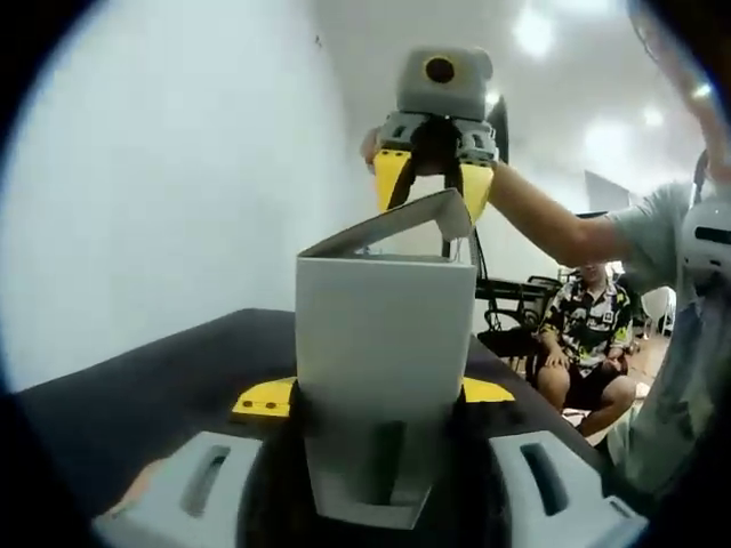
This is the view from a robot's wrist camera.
Input: The white cardboard box located at <383, 343> closer than 60 mm to the lens? (yes/no)
Output: No.
Input: Which is nearer to the camera, would you say: the point at <347, 297> or the point at <279, 346>?
Output: Closer: the point at <347, 297>
Input: Along the viewing direction, how far away is the point at <254, 114>? No need to be exact.
Output: Looks like 615 mm.
Input: Which is nearer to us in this shot, the point at <300, 228> or the point at <330, 288>?
Output: the point at <330, 288>
Input: Who's closer to the camera, the point at <347, 307> or the point at <463, 183>?
Output: The point at <347, 307>, I think.
